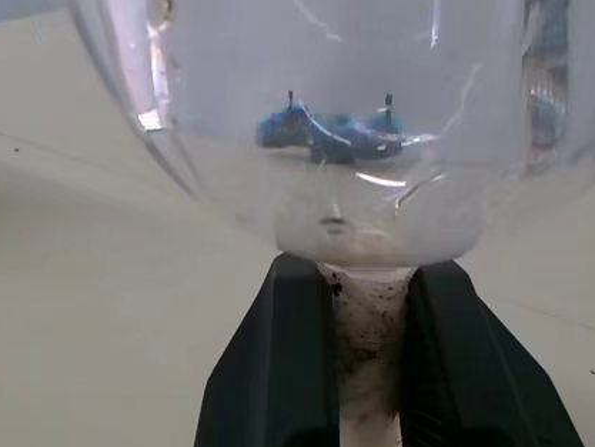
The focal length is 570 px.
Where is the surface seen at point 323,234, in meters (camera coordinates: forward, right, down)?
(0.071, 0.003, 0.001)

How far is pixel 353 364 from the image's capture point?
7.8 centimetres

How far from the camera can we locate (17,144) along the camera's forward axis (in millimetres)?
299

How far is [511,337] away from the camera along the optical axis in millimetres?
69

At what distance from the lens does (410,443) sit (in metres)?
0.074

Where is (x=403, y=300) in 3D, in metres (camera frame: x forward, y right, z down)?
(0.076, 0.014, 0.010)

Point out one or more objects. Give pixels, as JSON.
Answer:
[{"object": "wine glass", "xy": [333, 47]}]

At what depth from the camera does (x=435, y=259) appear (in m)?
0.073

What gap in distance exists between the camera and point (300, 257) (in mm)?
77

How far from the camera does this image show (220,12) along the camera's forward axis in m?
0.072

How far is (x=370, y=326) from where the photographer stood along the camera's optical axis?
0.254 ft
